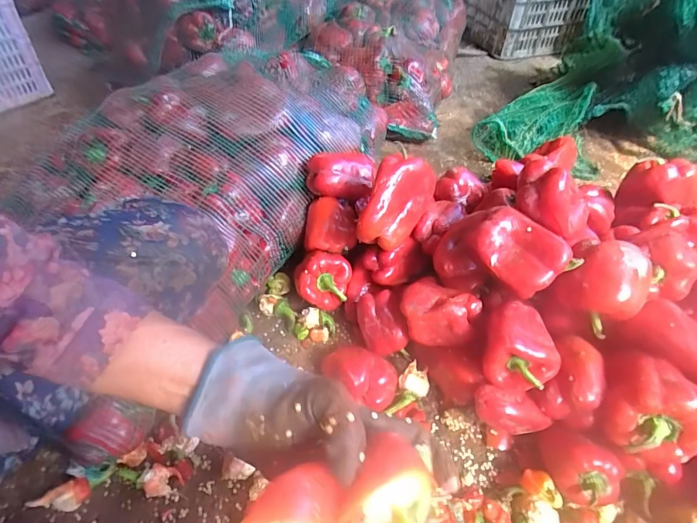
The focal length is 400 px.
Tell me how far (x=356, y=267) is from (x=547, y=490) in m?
0.340

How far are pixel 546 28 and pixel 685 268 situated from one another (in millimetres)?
582

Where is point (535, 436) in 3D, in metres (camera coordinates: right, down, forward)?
(0.210, 0.199, 0.463)

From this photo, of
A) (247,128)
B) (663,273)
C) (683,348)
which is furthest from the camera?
(247,128)

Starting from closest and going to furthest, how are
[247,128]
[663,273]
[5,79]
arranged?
[663,273] → [247,128] → [5,79]

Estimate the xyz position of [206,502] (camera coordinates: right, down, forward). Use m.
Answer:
(-0.160, 0.270, 0.432)

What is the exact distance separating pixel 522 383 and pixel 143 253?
0.402 m

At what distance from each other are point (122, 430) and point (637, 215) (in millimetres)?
665

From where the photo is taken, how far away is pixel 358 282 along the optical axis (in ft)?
1.913

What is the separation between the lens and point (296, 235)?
0.605m

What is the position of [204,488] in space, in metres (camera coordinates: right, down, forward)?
(-0.164, 0.258, 0.439)

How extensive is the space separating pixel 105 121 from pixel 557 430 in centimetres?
62.3

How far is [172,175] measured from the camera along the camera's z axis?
499 mm

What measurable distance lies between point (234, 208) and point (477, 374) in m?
0.360

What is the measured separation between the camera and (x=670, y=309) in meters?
0.409

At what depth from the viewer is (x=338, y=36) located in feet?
2.137

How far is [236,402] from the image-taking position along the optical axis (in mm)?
252

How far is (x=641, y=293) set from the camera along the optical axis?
0.405 meters

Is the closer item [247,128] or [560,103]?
[247,128]

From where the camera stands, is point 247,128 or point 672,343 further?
point 247,128

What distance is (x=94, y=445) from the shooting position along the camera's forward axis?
1.259ft

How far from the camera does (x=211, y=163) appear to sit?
51.4 cm

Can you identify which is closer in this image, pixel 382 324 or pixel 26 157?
pixel 382 324
